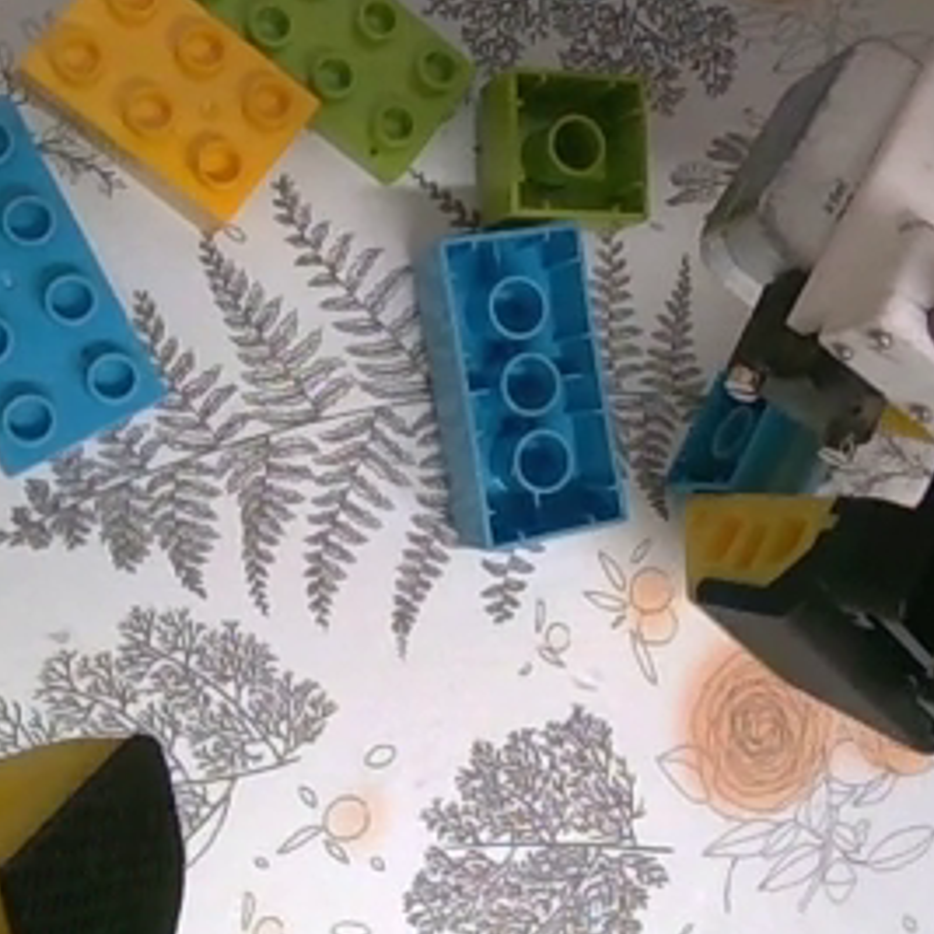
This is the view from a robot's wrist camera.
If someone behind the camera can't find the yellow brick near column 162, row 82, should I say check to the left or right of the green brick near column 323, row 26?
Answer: Left
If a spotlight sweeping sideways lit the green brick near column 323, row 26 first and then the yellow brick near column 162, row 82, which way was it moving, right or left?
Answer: Left
